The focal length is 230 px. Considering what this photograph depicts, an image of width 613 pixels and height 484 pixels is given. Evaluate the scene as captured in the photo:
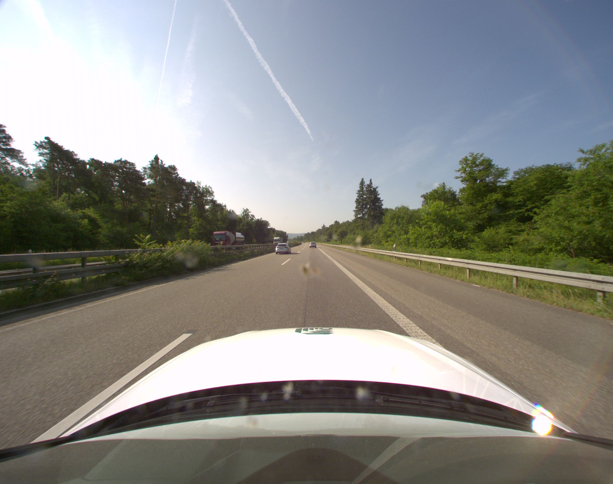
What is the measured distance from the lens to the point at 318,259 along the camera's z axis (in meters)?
20.7

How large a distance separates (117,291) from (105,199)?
212 ft

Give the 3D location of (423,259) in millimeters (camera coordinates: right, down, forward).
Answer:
(6033, 1017, 12274)

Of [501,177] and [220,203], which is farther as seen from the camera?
[220,203]

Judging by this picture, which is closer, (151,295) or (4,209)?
(151,295)

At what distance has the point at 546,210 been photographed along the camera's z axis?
1549 cm

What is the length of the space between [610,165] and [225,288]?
20753 mm

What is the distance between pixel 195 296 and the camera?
6.91 m

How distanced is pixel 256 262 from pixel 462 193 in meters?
36.8

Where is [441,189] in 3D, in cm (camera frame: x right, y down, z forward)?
(2589, -993, 4547)

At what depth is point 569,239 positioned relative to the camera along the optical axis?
12.7m

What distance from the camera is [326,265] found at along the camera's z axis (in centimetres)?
1562

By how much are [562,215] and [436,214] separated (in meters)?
7.32

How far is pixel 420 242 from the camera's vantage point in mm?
19192

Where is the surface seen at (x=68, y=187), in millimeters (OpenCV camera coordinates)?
(-53189, -11410, 50356)

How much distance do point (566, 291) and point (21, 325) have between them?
12.5m

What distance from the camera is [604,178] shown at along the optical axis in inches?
528

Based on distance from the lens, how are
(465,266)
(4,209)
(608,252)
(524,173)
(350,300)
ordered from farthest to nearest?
1. (524,173)
2. (4,209)
3. (608,252)
4. (465,266)
5. (350,300)

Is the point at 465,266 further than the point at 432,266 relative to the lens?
No

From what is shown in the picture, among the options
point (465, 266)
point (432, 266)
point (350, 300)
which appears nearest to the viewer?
point (350, 300)

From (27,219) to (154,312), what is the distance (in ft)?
123

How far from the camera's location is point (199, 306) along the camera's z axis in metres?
5.65

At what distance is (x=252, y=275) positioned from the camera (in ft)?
36.4
